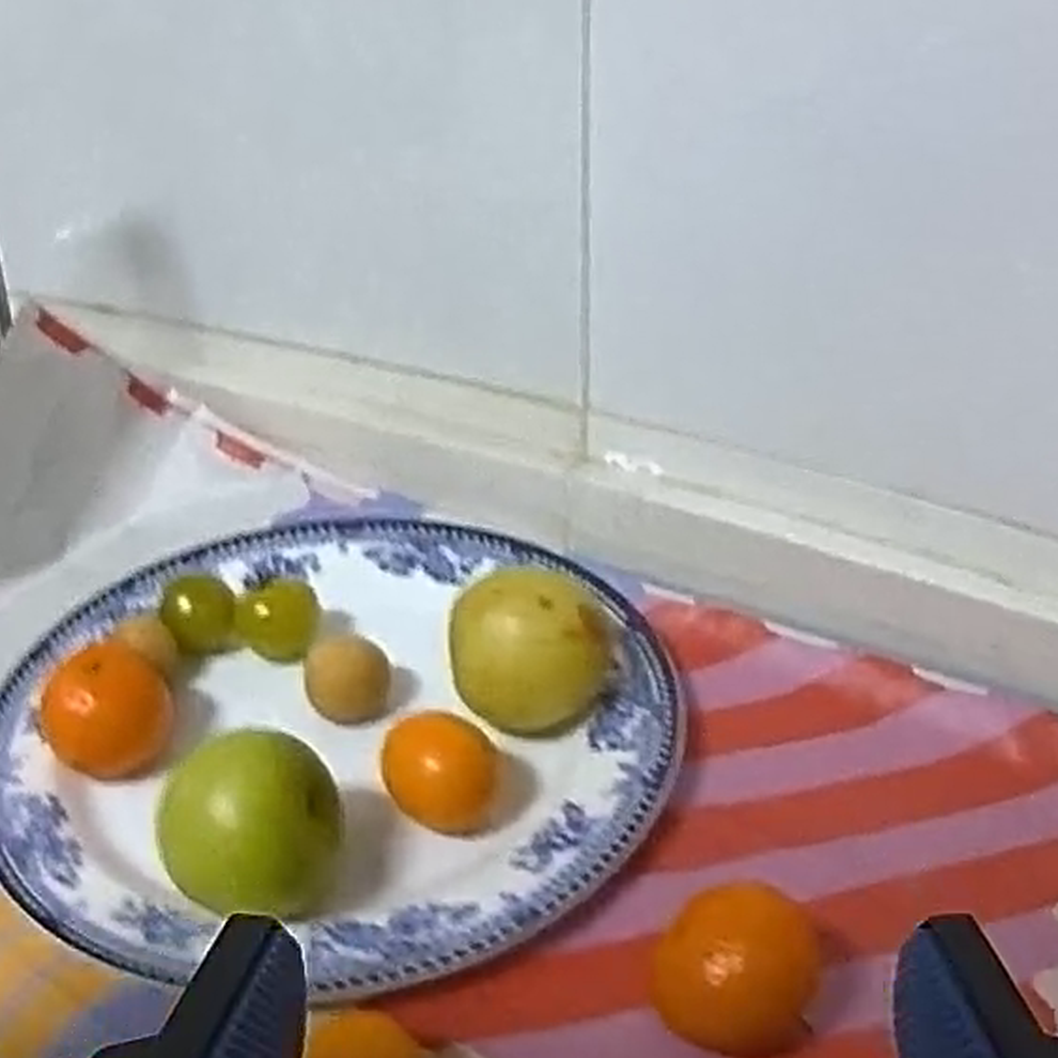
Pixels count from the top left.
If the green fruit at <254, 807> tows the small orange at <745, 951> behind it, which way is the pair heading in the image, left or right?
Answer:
Left.
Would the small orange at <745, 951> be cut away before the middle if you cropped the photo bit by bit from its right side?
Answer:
Yes.
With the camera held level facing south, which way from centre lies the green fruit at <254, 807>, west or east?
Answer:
East.
